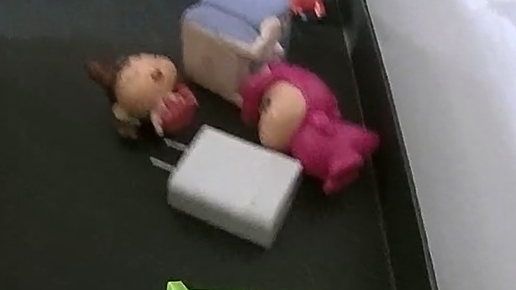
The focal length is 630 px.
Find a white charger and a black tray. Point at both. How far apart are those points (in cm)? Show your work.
White charger: at (235, 196), depth ≈ 23.4 cm
Black tray: at (46, 221), depth ≈ 24.0 cm
Difference across the image ≈ 7.7 cm
Depth difference = 24.0 - 23.4 = 0.6 cm
Total distance = √(difference across the image² + depth difference²) = √(7.7² + 0.6²) = 7.7 cm
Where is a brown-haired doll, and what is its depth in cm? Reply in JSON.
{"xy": [147, 95], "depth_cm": 25.7}
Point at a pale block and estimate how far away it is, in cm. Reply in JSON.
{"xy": [231, 28], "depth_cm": 26.1}
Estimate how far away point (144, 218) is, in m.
0.244
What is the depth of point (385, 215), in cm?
24.9
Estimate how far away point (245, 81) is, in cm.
26.8
